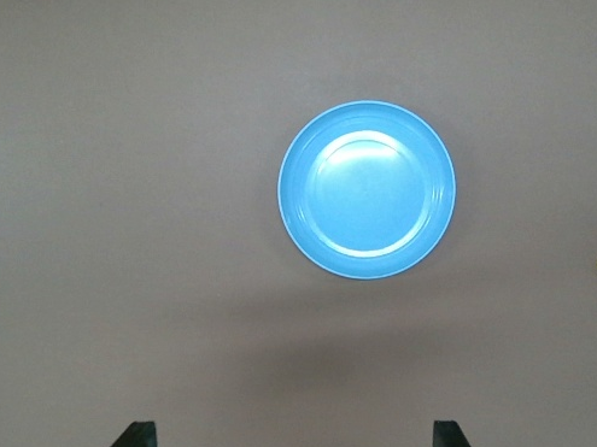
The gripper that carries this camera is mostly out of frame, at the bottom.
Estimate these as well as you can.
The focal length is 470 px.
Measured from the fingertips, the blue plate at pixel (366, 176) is 40.7 cm away.
